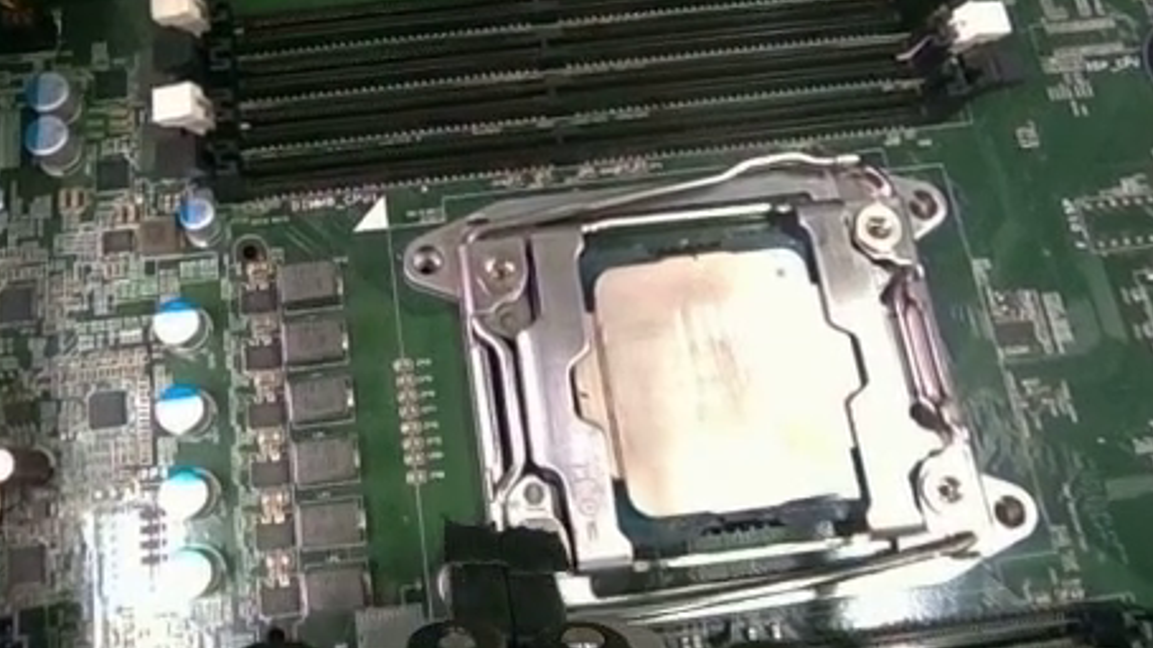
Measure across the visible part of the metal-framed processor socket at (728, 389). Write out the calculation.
True span ≈ 8.4 cm
Endpoints: (477, 434), (945, 351)
Span in the image = √((945 - 477)² + (434 - 351)²) = 475 px
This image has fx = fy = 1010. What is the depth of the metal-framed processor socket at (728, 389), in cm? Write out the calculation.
Depth = focal length · true span / span in the image = 1010 · 8.4 / 475 = 17.9 cm
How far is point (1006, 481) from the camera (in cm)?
17.6
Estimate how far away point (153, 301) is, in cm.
18.5
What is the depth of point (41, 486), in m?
0.174
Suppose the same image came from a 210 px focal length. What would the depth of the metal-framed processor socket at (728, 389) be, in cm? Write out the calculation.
Depth = focal length · true span / span in the image = 210 · 8.4 / 475 = 3.7 cm
